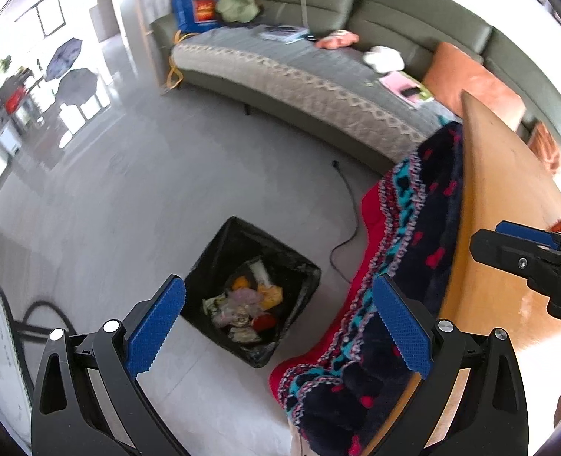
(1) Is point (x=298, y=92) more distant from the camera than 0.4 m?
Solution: yes
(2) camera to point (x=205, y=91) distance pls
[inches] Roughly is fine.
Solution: Point (x=205, y=91) sits about 51 in away.
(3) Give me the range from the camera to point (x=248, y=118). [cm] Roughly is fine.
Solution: The depth is 119 cm.
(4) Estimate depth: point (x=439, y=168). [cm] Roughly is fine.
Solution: About 44 cm from the camera.
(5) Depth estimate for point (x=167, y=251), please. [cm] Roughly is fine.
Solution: About 87 cm.
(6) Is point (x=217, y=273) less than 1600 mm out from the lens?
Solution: yes
